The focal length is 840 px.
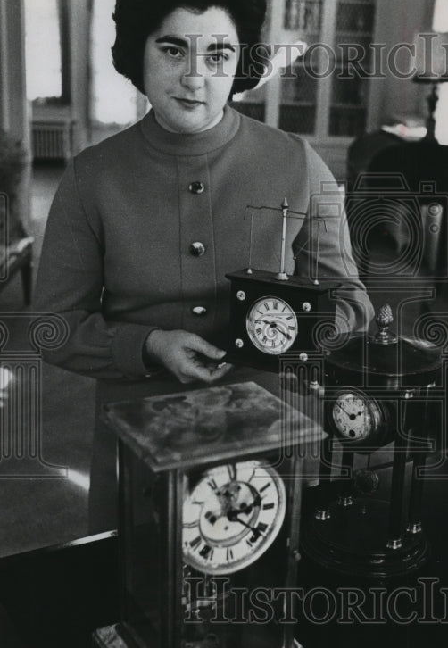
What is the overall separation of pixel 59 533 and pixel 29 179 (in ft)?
2.57

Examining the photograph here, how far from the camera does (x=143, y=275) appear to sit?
4.11ft

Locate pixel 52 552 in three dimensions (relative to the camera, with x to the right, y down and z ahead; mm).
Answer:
(-260, 346, 1269)

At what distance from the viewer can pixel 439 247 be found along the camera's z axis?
197 cm

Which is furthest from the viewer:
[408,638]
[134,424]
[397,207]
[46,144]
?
[397,207]

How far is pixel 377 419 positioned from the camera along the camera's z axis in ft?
3.66

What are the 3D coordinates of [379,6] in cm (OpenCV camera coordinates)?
(29, -59, 156)

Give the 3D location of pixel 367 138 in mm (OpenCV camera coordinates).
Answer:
(275, -355, 1609)

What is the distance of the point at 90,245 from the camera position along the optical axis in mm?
1251

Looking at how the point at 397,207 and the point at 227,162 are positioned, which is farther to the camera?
the point at 397,207

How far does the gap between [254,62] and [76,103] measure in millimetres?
314

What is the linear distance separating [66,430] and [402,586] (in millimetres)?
631

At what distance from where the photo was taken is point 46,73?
1.41 m

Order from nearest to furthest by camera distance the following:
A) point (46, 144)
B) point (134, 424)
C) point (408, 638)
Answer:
point (134, 424), point (408, 638), point (46, 144)

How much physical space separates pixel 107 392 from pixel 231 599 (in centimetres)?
46

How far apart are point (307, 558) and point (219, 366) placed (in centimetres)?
31

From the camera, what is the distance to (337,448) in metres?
1.24

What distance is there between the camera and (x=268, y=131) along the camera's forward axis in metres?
1.28

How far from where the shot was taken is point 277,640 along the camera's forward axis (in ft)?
3.31

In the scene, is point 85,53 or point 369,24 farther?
point 369,24

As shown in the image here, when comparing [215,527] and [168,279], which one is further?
[168,279]

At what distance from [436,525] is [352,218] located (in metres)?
0.58

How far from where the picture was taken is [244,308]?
1.20m
